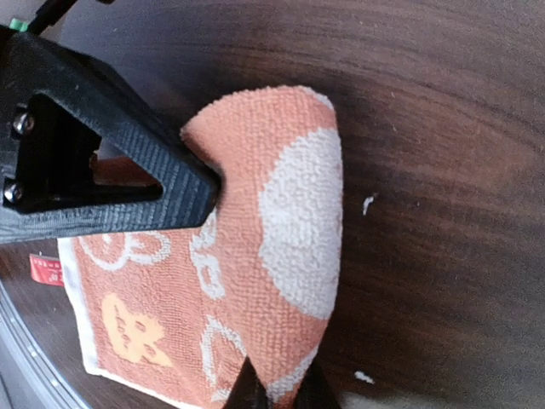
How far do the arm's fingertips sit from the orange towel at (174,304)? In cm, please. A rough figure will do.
5

